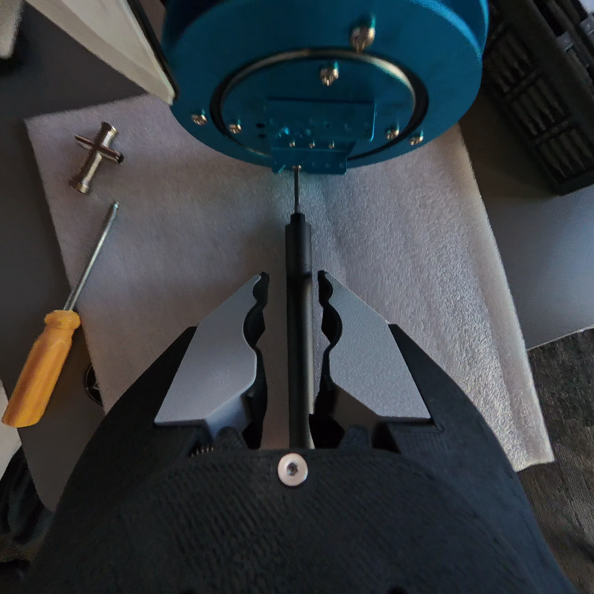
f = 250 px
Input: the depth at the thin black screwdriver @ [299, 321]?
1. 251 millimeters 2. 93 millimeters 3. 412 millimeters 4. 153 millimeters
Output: 4
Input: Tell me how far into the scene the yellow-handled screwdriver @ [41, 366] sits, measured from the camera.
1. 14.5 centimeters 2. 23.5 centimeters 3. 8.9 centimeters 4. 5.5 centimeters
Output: 1
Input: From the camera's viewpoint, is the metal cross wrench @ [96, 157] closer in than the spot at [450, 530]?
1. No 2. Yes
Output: 1
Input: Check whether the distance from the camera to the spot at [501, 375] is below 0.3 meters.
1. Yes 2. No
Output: 1
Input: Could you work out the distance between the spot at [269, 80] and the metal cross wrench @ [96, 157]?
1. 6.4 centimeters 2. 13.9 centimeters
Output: 2
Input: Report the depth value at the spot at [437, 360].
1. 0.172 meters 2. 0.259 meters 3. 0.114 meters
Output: 1
